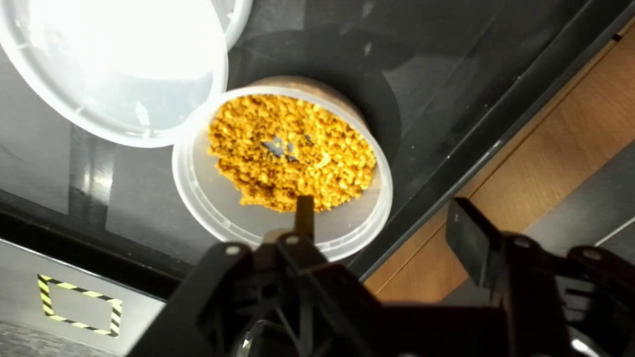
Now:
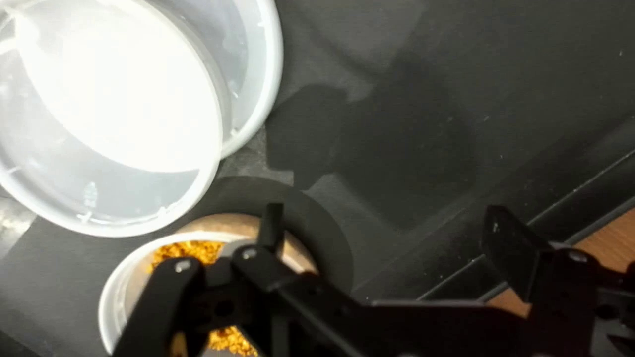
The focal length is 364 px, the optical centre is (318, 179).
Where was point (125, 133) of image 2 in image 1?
[144, 50]
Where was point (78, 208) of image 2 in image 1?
[138, 129]
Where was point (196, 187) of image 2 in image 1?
[216, 83]
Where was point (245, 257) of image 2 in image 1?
on the gripper
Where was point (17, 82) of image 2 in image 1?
[46, 31]
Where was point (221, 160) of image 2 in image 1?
[233, 50]
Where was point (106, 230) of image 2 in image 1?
[165, 141]
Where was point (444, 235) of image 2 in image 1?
[475, 60]
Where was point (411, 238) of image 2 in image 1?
[439, 74]
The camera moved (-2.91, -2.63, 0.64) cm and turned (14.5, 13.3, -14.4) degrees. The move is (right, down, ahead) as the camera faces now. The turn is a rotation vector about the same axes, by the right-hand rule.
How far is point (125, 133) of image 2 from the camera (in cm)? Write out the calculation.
Match in image 1: (144, 50)
Lens distortion: small
Without the rotation = (144, 50) rotated by (-14.5, -13.3, 14.4) degrees = (75, 84)
Shift in x = 75 - 125 = -50 px
Pixels from centre = 75 - 318 = -243 px
Depth = (focal length * move right - pixels from centre * move ahead) / shift = (364 * (-2.91) - (-243) * 0.64) / (-50) = (-1059.24 - (-155.52)) / (-50) = -903.72 / (-50) = 18.1 cm
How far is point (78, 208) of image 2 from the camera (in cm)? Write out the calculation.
Match in image 1: (138, 129)
Lens distortion: small
Without the rotation = (138, 129) rotated by (-14.5, -13.3, 14.4) degrees = (33, 160)
Shift in y = 160 - 208 = -48 px
Pixels from centre = 160 - 179 = -19 px
Depth = (focal length * move down - pixels from centre * move ahead) / shift = (364 * (-2.63) - (-19) * 0.64) / (-48) = (-957.32 - (-12.16)) / (-48) = -945.16 / (-48) = 19.7 cm
